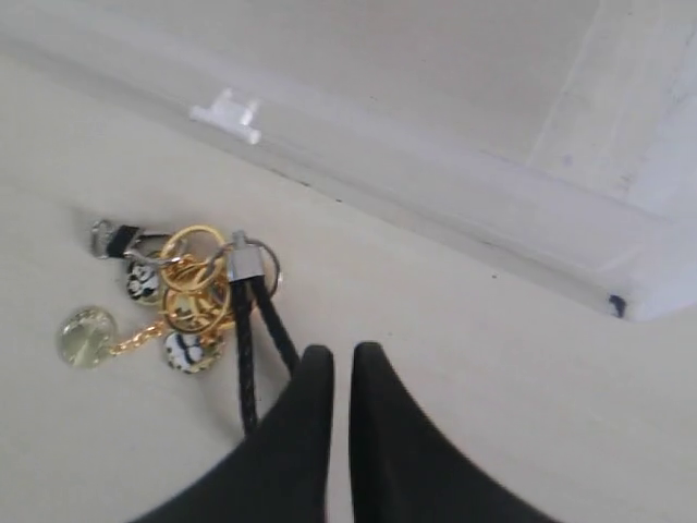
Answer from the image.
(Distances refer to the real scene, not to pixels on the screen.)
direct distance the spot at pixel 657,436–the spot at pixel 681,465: 1.2 centimeters
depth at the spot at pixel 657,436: 19.3 centimeters
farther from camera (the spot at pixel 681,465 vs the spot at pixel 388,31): The spot at pixel 388,31
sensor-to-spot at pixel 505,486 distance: 19.3 centimeters
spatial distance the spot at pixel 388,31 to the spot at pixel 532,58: 6.8 centimeters
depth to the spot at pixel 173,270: 22.7 centimeters
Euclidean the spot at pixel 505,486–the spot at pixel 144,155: 20.6 centimeters
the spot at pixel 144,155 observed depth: 25.1 centimeters
